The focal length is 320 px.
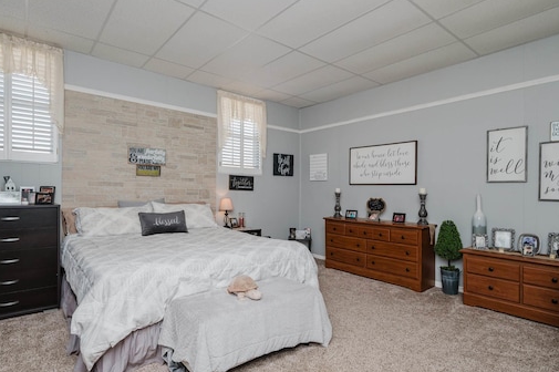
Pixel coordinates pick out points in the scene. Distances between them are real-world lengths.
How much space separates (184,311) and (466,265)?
3219mm

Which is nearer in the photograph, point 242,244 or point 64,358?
point 64,358

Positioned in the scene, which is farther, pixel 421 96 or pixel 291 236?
pixel 291 236

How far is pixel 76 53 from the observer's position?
3.76 metres

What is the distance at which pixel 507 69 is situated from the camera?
390cm

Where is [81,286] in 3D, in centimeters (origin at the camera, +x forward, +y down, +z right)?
(229, 77, -152)

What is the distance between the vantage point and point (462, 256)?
4204 mm

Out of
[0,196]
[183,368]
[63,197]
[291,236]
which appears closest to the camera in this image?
[183,368]

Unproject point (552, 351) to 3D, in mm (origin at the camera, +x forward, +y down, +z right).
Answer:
(2674, 1305, 2131)

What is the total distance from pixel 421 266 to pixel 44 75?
5.07 m

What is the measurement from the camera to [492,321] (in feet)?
10.7

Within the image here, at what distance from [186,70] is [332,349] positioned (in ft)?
12.5

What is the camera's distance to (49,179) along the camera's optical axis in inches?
138

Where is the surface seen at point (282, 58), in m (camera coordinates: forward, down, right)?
(4.00, -1.58, 0.02)

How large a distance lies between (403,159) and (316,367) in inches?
134

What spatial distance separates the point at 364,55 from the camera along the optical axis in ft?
13.1

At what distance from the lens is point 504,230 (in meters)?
3.81

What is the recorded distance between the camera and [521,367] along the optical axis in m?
2.43

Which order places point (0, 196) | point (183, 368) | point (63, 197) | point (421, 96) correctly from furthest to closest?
point (421, 96)
point (63, 197)
point (0, 196)
point (183, 368)

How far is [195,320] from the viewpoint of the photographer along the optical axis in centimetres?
198

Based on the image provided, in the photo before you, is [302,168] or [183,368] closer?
[183,368]

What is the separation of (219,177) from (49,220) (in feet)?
8.38

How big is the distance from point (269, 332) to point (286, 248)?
3.15 feet
